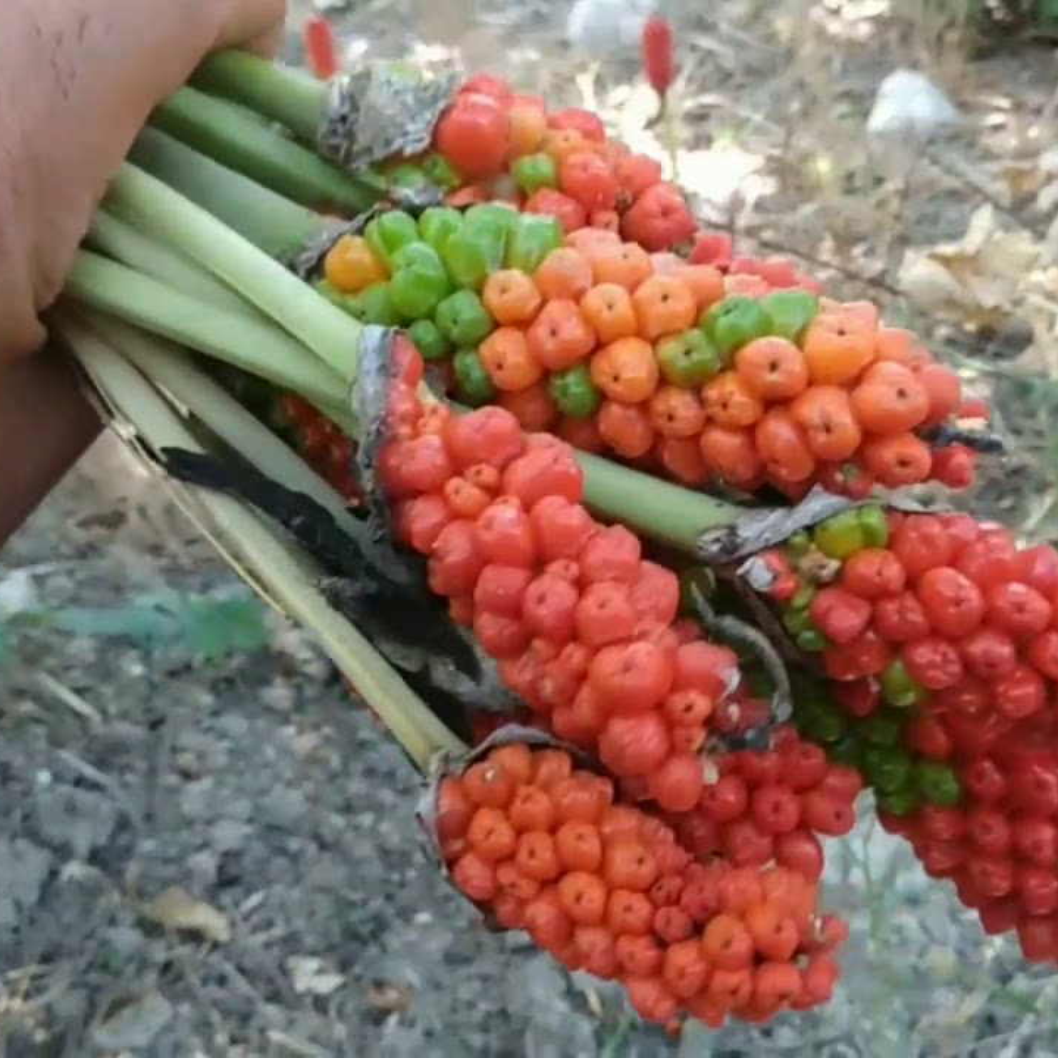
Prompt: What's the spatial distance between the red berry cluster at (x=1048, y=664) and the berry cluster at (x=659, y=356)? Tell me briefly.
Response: roughly 3 in

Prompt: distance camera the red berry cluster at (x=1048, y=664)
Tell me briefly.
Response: 15 in from the camera.

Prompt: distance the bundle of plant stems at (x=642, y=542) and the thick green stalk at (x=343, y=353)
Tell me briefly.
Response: ~2 in

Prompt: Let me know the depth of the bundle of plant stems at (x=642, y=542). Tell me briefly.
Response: About 17 in from the camera.

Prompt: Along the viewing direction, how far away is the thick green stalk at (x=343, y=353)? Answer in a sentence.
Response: The camera is 17 in from the thick green stalk at (x=343, y=353).

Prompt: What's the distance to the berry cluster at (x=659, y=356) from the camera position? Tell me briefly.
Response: 16 in from the camera.

